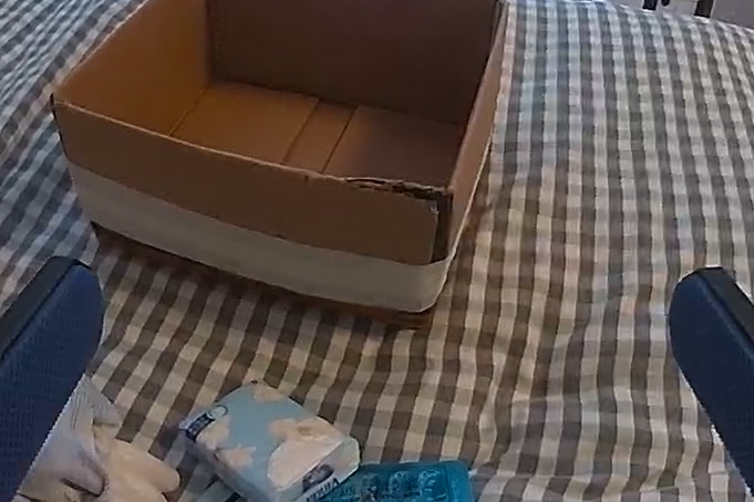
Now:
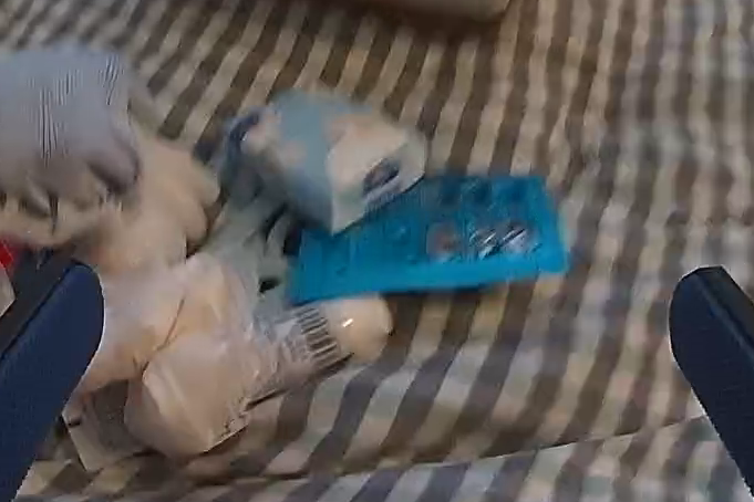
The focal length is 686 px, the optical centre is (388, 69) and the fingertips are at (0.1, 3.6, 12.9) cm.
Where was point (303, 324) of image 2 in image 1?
out of view
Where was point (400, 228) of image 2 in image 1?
out of view
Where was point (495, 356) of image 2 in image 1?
out of view
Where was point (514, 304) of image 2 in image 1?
out of view
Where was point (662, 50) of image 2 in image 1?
[588, 322]
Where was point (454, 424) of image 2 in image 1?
out of view
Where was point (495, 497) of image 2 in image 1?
out of view
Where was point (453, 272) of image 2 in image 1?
out of view
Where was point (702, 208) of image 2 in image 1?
[619, 475]
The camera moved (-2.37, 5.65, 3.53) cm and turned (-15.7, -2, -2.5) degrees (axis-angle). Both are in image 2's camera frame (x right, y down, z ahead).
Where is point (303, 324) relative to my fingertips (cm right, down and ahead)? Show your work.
Same point in image 1: out of view, so can't triangulate
Depth by eye ≈ 21.0 cm
Right of the camera ≈ -2.7 cm
Down from the camera ≈ 8.3 cm
Offset = (right, down, depth) − fingertips = (-2.7, 8.3, 21.0) − (0.1, 3.6, 12.9) = (-2.8, 4.7, 8.1) cm
Between the fingers? no
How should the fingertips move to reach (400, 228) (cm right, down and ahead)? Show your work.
Same point in image 1: out of view, so can't triangulate
Depth by eye ≈ 24.7 cm
Right of the camera = (x − centre x) × depth ÷ focal length = (400 − 388) × 24.7 ÷ 686 = 0.4 cm
Down from the camera = (y − centre y) × depth ÷ focal length = (228 − 69) × 24.7 ÷ 686 = 5.7 cm
Offset = (right, down, depth) − fingertips = (0.4, 5.7, 24.7) − (0.1, 3.6, 12.9) = (0.3, 2.1, 11.8) cm
Between the fingers? no
